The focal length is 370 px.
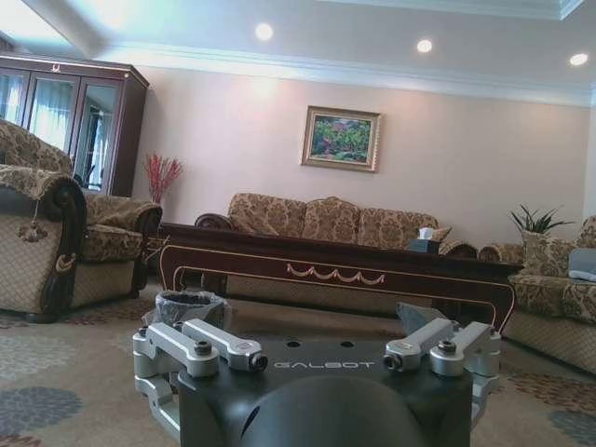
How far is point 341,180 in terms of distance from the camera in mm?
3845

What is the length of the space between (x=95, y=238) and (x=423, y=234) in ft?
5.714

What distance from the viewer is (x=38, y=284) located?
5.105 feet

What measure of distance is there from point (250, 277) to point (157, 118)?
116.64 inches

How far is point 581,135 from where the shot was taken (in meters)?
3.791

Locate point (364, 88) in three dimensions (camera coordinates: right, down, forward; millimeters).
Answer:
(766, -1473, 3907)

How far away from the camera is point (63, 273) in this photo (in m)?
1.643

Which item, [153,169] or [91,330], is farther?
[153,169]

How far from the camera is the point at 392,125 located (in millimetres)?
3864

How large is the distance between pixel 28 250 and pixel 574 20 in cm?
405.0

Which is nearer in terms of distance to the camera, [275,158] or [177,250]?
[177,250]

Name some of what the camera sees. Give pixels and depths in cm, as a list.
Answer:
- table [335, 270]: 169.0 cm

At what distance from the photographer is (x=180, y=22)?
354.6cm

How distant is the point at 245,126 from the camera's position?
12.877ft

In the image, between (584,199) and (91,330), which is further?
(584,199)

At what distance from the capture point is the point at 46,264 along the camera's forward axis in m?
1.583

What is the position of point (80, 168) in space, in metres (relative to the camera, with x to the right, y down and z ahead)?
(-2.110, -0.574, 3.596)

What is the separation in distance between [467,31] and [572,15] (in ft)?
2.405
